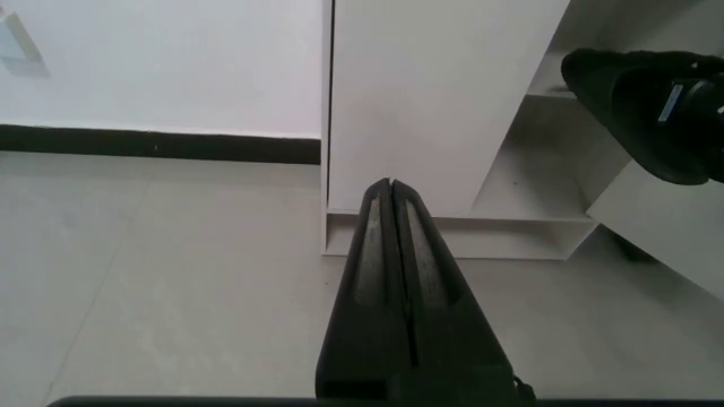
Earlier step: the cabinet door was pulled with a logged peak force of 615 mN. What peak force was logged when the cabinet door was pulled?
615 mN
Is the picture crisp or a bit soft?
A bit soft and grainy
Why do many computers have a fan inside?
The fan moves air over hot parts to keep them from overheating.
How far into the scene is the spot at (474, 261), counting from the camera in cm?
About 76.1 cm
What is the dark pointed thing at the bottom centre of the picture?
The gripper's closed fingers
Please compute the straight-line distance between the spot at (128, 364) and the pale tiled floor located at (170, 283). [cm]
About 14.3 cm
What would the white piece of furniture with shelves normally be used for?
Storing things
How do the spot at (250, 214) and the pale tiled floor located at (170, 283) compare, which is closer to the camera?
The pale tiled floor located at (170, 283)
